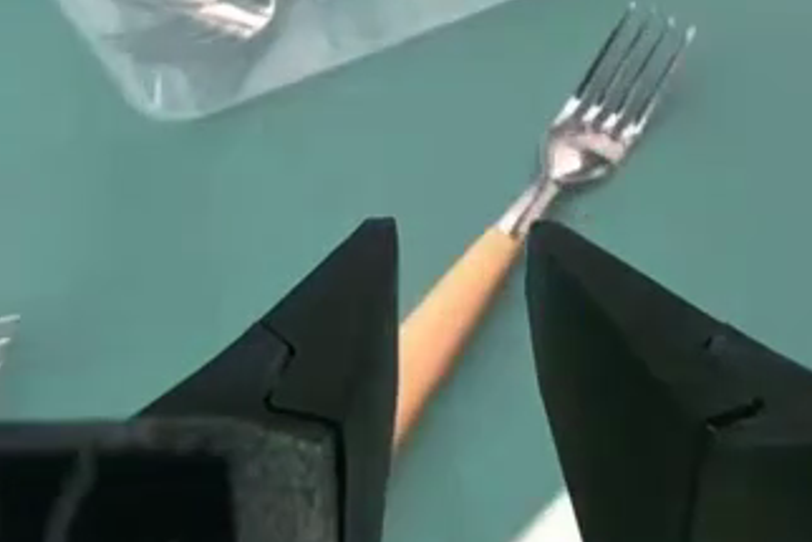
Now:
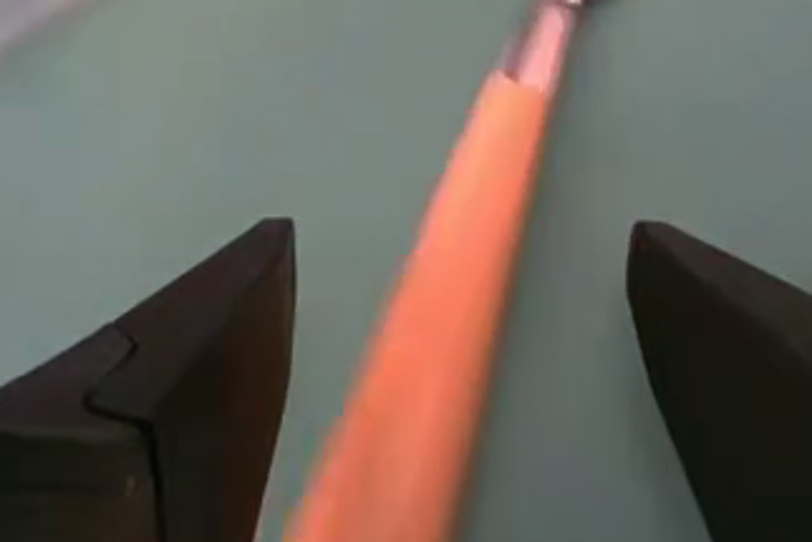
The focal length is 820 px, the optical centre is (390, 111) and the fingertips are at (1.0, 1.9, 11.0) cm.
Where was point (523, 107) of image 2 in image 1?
[503, 248]
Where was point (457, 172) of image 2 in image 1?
[450, 280]
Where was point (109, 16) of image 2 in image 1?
[282, 113]
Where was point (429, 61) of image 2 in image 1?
[459, 203]
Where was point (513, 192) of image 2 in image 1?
[481, 298]
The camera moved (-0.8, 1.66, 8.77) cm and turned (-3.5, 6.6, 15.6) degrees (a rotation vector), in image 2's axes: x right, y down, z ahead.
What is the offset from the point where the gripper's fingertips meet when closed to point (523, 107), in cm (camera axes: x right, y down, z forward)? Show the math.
Match in image 1: (503, 248)
Lens distortion: small
Corrected for the turn = (503, 248) rotated by (3.5, -6.6, -15.6) degrees = (434, 174)
Parallax in x = 434 − 523 = -89 px
Pixels from centre = 434 − 390 = 44 px
Depth = (focal length × move right − pixels from centre × move ahead) ÷ parallax = (820 × (-0.8) − 44 × 8.77) ÷ (-89) = (-656 − 385.88) ÷ (-89) = -1041.88 ÷ (-89) = 11.7 cm
Right of the camera = (x − centre x) × depth ÷ focal length = (523 − 390) × 11.7 ÷ 820 = 1.9 cm
Down from the camera = (y − centre y) × depth ÷ focal length = (107 − 111) × 11.7 ÷ 820 = -0.1 cm
Offset = (right, down, depth) − fingertips = (1.9, -0.1, 11.7) − (1.0, 1.9, 11.0) = (0.9, -2.0, 0.7) cm
Between the fingers? maybe
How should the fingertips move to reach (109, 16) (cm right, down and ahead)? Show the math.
Match in image 1: (282, 113)
Lens distortion: small
Corrected for the turn = (282, 113) rotated by (3.5, -6.6, -15.6) degrees = (183, 106)
Parallax in y = 106 − 16 = 90 px
Pixels from centre = 106 − 111 = -5 px
Depth = (focal length × move down − pixels from centre × move ahead) ÷ parallax = (820 × 1.66 − (-5) × 8.77) ÷ 90 = (1361.2 − (-43.85)) ÷ 90 = 1405.05 ÷ 90 = 15.6 cm
Right of the camera = (x − centre x) × depth ÷ focal length = (109 − 390) × 15.6 ÷ 820 = -5.3 cm
Down from the camera = (y − centre y) × depth ÷ focal length = (16 − 111) × 15.6 ÷ 820 = -1.8 cm
Offset = (right, down, depth) − fingertips = (-5.3, -1.8, 15.6) − (1.0, 1.9, 11.0) = (-6.3, -3.7, 4.6) cm
Between the fingers? no
